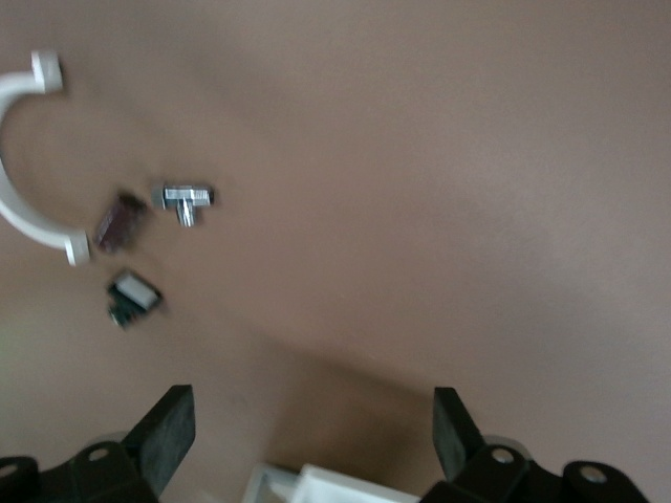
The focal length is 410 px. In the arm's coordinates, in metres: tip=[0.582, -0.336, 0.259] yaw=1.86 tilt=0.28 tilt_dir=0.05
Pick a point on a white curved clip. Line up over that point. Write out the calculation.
White curved clip: at (19, 215)
Spot straight below the gripper: (345, 224)
Error right in the picture ~ -0.338 m
Error up in the picture ~ 0.014 m
Picture right, in the arm's axes = (cos(yaw), sin(yaw)) = (cos(1.86), sin(1.86)) = (-0.285, 0.958)
Picture up, in the arm's axes = (-sin(yaw), cos(yaw)) = (-0.958, -0.285)
Move = error right * picture right + error up * picture up = -0.338 * (-0.285, 0.958) + 0.014 * (-0.958, -0.285) = (0.083, -0.328) m
New position = tip + move = (0.582, -0.336) + (0.083, -0.328) = (0.665, -0.664) m
Distance to move = sqrt(0.083**2 + (-0.328)**2) = 0.338 m
Lined up already (within 0.02 m)? 0.338 >= 0.02, so no
